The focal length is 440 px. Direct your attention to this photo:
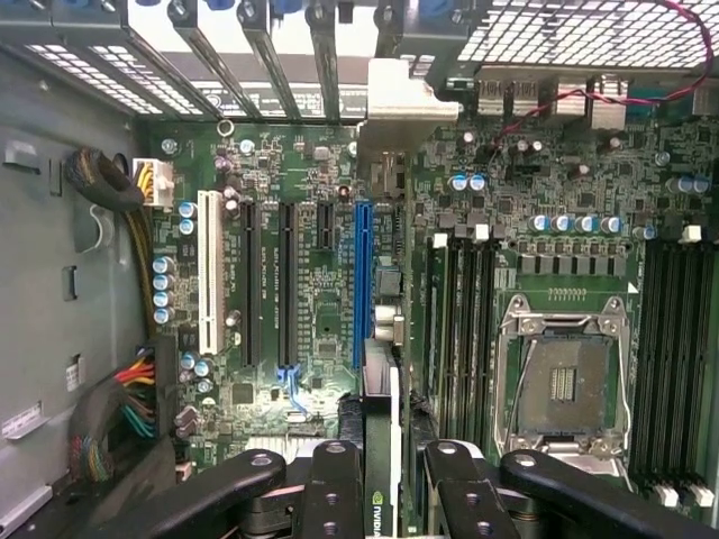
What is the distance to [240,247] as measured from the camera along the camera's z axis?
239 mm

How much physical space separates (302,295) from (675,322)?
0.699ft

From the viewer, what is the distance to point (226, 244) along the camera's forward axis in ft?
0.789

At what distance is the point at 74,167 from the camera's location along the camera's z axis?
0.174 meters

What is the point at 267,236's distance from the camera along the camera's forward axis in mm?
241

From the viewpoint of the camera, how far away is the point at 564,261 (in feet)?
0.788

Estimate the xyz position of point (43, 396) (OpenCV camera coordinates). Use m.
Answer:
(-0.121, 0.047, 0.167)

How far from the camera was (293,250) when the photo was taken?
0.779 ft

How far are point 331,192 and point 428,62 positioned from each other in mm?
102

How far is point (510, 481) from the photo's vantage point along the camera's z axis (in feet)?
0.311

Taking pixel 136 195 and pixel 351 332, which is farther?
pixel 351 332

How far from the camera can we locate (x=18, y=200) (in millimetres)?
153

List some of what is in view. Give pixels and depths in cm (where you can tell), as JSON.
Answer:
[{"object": "gpu", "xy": [382, 393]}, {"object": "empty processor socket", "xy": [562, 376], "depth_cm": 25.2}]

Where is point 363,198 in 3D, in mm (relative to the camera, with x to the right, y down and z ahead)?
(3, -41, 241)

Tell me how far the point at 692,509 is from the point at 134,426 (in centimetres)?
32.1

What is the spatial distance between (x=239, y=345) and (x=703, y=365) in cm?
26.5

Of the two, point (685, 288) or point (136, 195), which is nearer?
point (136, 195)
